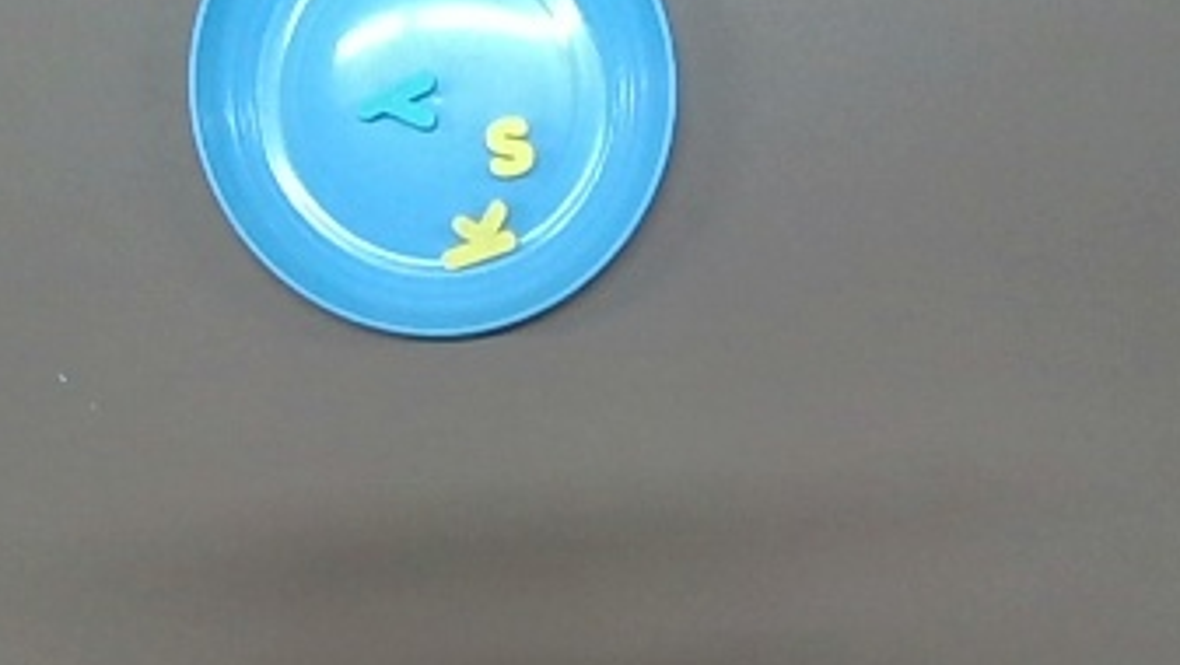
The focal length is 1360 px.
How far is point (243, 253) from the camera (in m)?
0.589
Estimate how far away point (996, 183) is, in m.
0.583
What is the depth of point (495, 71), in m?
0.567
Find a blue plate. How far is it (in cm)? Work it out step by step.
Position in the image: (432, 78)
Endpoints: (190, 85), (674, 85)
Size in pixels = 674 - 190 = 484 px
Real size ≈ 19.8 cm
Depth = focal length · real size / size in pixels = 1360 · 19.8 / 484 = 55.6 cm
